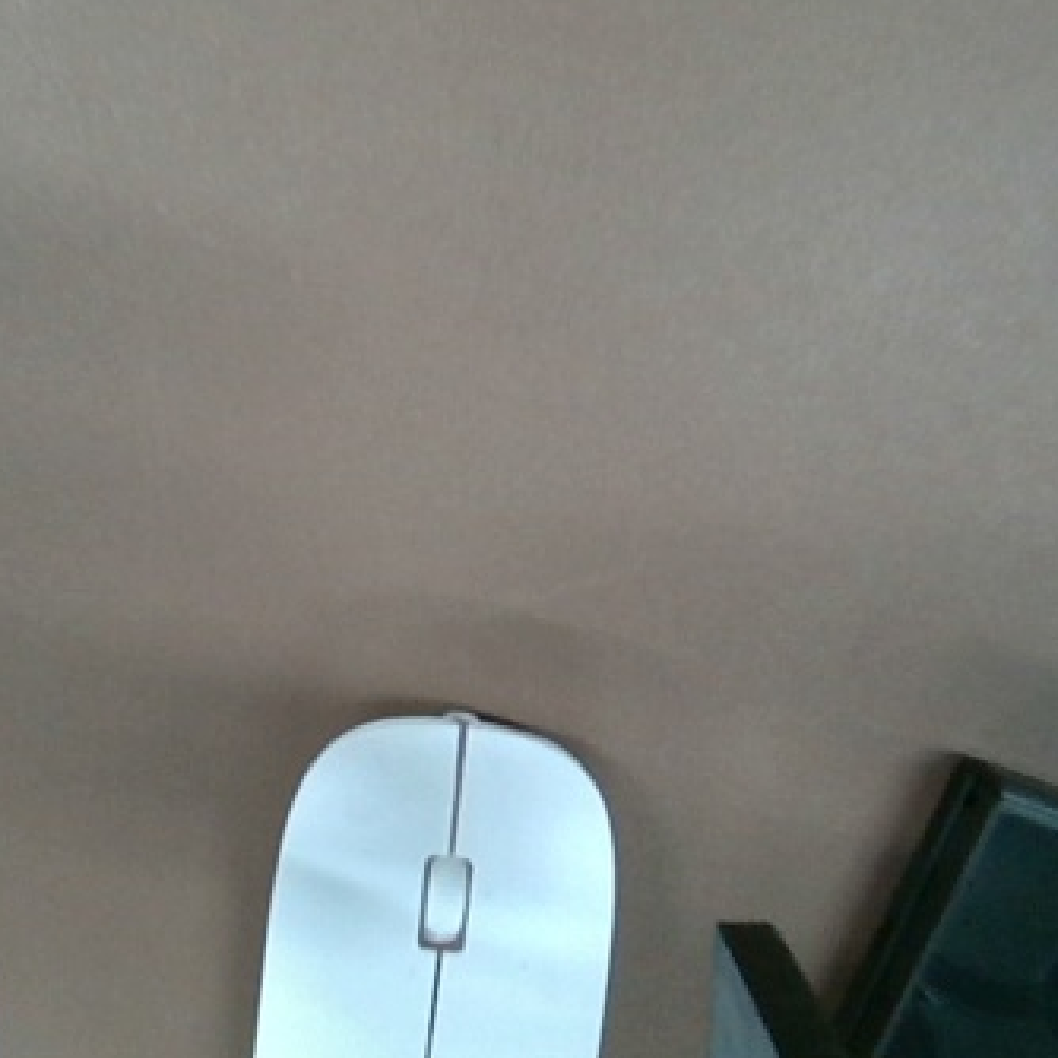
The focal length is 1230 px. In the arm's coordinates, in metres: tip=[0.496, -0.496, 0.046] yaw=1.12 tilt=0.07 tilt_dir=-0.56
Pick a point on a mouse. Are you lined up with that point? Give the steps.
Mouse: at (441, 894)
Spot straight below the gripper: (364, 898)
Offset right in the image ≈ 0.012 m
Offset up in the image ≈ 0.000 m
Image right, in the arm's axes = (cos(yaw), sin(yaw)) = (cos(1.12), sin(1.12)) = (0.436, 0.900)
Image up, in the arm's axes = (-sin(yaw), cos(yaw)) = (-0.900, 0.436)
Move = offset right × image right + offset up × image up = 0.012 × (0.436, 0.900) + 0.000 × (-0.900, 0.436) = (0.005, 0.011) m
New position = tip + move = (0.496, -0.496) + (0.005, 0.011) = (0.501, -0.485) m
Length of the move = √(0.005² + 0.011²) = 0.012 m
Lined up (within 0.02 m)? 0.012 < 0.02, so yes
